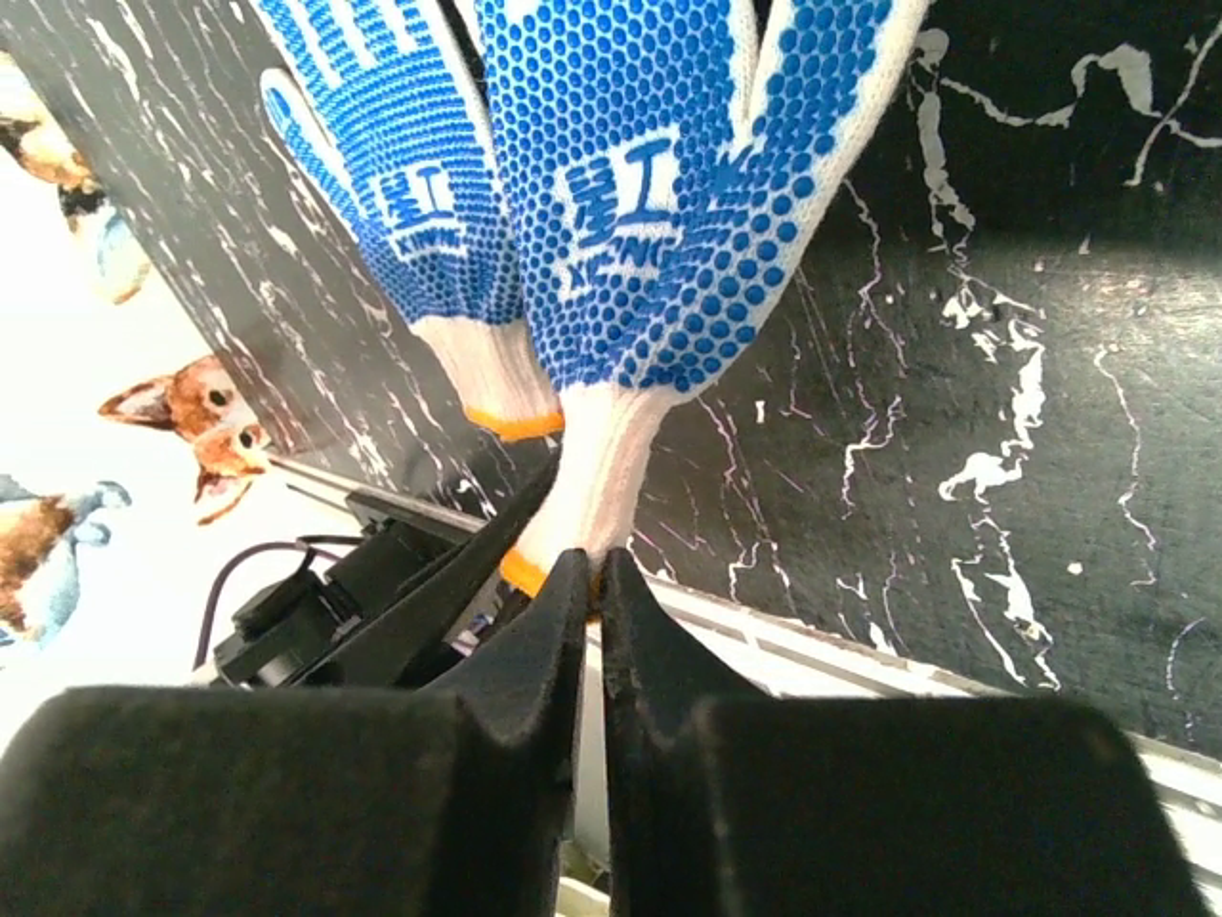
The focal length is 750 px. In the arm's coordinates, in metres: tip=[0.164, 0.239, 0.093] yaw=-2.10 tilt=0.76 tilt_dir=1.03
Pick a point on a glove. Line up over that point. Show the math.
Glove: at (388, 123)
Spot straight below the gripper: (614, 553)
Offset right in the picture ~ -0.168 m
Offset up in the picture ~ 0.012 m
Picture right, in the arm's axes = (cos(yaw), sin(yaw)) = (cos(-2.10), sin(-2.10)) = (-0.505, -0.863)
Picture up, in the arm's axes = (-sin(yaw), cos(yaw)) = (0.863, -0.505)
Move = offset right * picture right + offset up * picture up = -0.168 * (-0.505, -0.863) + 0.012 * (0.863, -0.505) = (0.095, 0.139) m
New position = tip + move = (0.164, 0.239) + (0.095, 0.139) = (0.259, 0.378) m
Distance to move = sqrt(0.095**2 + 0.139**2) = 0.168 m
Lined up before moving (within 0.02 m)? 0.168 >= 0.02, so no
